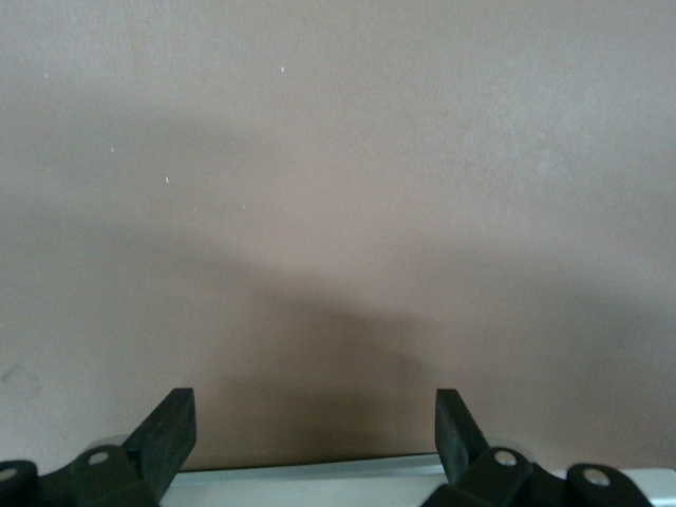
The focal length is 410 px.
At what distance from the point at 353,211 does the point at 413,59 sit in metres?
0.094

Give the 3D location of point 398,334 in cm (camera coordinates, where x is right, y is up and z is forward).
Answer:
(4.0, -5.2, 28.2)

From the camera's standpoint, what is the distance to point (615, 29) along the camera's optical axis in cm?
23.0

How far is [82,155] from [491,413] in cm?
32.5

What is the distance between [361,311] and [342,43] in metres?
0.164

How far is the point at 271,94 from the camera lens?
9.32 inches

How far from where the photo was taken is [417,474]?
296 millimetres

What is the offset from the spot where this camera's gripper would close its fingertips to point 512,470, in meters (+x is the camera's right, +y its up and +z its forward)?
(0.052, 0.010, -0.065)

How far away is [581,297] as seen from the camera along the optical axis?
0.277 metres

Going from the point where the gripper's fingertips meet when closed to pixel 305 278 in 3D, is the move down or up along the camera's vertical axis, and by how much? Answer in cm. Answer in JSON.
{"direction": "up", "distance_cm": 4.9}

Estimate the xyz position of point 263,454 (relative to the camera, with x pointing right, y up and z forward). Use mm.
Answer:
(-59, -149, 308)

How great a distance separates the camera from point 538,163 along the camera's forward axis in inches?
9.87

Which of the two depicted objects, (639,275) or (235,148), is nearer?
(235,148)

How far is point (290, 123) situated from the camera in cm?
24.1

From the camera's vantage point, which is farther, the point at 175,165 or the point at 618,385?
the point at 618,385

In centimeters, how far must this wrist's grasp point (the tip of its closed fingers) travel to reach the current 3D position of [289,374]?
12.9

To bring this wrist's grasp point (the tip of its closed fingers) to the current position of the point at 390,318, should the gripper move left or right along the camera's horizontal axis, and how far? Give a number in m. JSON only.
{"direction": "right", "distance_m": 0.044}

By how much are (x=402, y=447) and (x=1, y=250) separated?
0.307m

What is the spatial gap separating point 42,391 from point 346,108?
0.941ft

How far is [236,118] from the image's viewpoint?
0.788 ft

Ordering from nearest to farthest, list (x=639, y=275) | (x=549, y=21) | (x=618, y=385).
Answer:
(x=549, y=21), (x=639, y=275), (x=618, y=385)

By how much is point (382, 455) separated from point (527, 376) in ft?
0.403

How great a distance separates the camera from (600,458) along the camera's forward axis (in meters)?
0.316

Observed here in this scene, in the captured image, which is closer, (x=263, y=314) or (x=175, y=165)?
(x=175, y=165)

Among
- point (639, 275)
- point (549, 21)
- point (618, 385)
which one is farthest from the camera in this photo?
point (618, 385)

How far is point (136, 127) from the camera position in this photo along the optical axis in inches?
9.45

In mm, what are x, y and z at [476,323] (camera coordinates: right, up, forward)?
(93, -45, 281)
